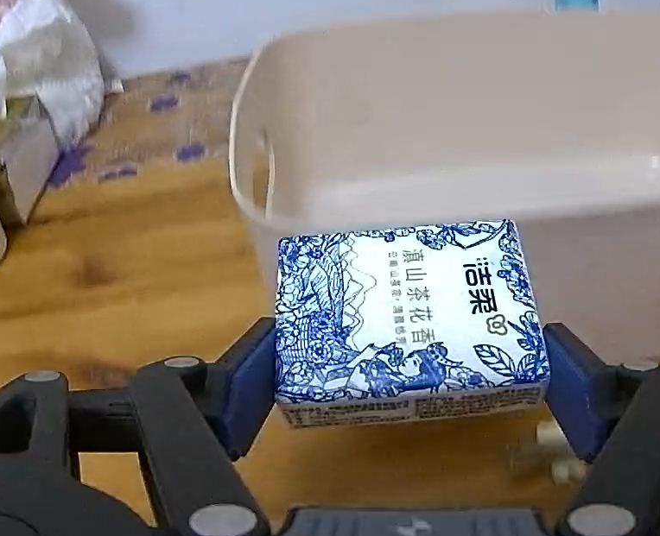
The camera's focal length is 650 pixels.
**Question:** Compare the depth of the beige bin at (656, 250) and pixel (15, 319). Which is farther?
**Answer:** pixel (15, 319)

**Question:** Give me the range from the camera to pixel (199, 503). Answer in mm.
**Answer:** 70 mm

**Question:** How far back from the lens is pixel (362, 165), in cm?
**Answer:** 42.6 cm

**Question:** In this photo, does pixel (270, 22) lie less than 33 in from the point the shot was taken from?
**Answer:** yes

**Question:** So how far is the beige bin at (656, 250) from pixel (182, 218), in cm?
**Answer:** 31.1 cm

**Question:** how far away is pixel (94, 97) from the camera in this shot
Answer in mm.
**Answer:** 549 mm

